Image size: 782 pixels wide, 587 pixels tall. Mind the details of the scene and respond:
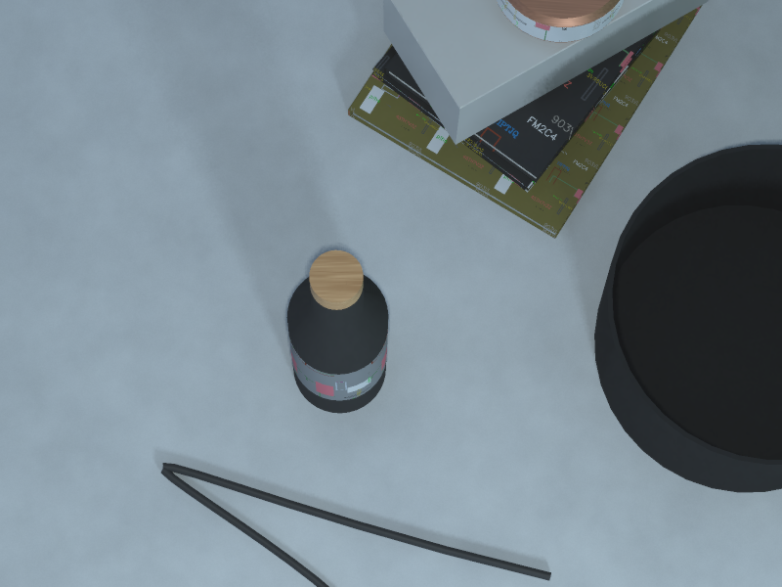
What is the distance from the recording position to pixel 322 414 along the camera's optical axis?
154.1cm

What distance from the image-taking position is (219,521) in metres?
1.523

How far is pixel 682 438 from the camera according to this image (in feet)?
4.694

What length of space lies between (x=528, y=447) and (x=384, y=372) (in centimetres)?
10.5

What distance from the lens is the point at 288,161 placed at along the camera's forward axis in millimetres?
1583

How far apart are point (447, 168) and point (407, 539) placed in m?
0.246

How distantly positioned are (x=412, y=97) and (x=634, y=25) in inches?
6.06

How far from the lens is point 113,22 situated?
160.6 cm

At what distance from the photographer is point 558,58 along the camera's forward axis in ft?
4.926

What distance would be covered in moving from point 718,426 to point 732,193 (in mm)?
151

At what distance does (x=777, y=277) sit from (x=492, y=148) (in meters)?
0.205

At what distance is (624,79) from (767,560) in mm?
329

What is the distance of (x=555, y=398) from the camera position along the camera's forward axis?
1.545 meters

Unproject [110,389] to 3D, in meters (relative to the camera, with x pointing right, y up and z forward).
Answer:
(-0.181, -0.062, 1.543)

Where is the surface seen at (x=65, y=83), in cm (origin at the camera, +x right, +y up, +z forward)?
(-21.7, 14.0, 159.5)

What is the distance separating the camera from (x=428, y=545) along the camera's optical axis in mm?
1515

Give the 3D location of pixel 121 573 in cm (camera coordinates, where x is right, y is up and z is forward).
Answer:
(-17.0, -17.7, 151.4)

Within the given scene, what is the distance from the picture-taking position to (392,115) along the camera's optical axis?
5.181 ft
